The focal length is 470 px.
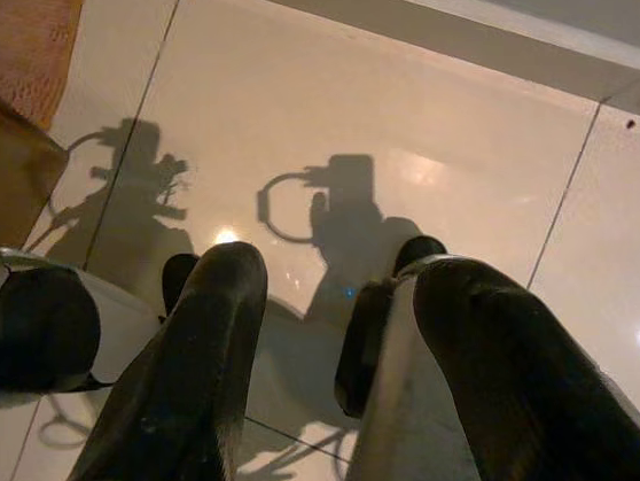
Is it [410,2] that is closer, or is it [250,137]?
[410,2]

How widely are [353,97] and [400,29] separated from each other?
0.099m

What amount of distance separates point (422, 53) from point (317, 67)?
139 mm

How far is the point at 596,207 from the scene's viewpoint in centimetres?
59.0

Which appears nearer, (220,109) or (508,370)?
(508,370)

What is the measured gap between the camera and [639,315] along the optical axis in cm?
58.6

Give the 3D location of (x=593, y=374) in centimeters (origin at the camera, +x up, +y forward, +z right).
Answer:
(-1.8, 6.3, 3.7)

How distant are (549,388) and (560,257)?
1.964 feet

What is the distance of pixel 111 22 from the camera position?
0.649 metres

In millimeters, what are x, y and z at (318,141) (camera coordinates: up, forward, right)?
(132, 621, -4)

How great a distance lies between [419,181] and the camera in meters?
0.609

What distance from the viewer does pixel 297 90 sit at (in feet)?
2.041

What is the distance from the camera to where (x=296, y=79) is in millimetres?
622

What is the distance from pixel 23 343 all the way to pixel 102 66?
50.7cm

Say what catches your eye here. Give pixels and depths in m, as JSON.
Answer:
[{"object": "floor tiles", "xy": [421, 118], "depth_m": 0.607}]

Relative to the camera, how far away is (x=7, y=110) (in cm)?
65.0

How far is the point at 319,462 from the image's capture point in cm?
63.5
